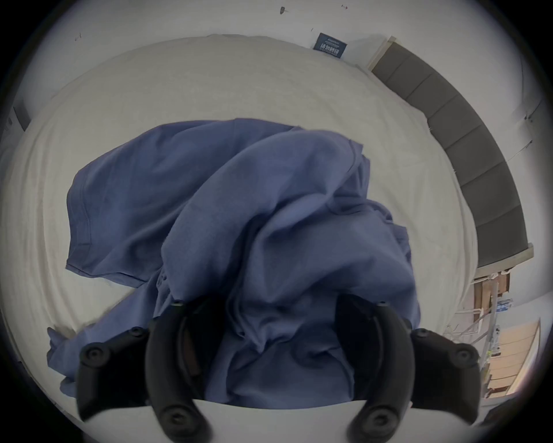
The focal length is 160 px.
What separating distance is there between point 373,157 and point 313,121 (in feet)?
0.38

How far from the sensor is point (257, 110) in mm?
184

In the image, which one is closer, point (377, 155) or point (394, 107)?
point (377, 155)

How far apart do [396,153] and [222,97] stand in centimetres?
33.8

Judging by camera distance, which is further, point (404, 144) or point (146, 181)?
point (404, 144)

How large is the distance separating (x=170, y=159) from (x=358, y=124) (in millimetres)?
311

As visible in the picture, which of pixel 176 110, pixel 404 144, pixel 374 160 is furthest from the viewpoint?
pixel 404 144

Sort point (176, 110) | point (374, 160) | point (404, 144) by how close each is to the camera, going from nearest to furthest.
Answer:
point (176, 110), point (374, 160), point (404, 144)

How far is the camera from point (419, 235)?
21.6cm

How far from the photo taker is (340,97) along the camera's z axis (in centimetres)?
26.9

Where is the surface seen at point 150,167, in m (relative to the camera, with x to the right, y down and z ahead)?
(-0.159, -0.069, 0.159)

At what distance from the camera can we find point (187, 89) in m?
0.17

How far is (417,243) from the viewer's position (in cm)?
20.9

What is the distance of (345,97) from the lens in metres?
0.28

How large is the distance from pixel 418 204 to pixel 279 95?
31.8cm

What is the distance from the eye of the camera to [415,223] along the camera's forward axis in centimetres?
22.0

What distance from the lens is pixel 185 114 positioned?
15.3 cm

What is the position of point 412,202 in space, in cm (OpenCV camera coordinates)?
(25.0, -3.6, 23.3)

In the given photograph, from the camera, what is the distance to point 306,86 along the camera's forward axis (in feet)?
0.80

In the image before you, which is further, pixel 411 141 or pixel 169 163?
pixel 411 141

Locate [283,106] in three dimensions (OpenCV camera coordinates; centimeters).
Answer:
(0.9, -16.8, 20.0)

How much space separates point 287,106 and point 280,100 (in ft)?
0.06

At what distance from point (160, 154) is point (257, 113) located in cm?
13.5
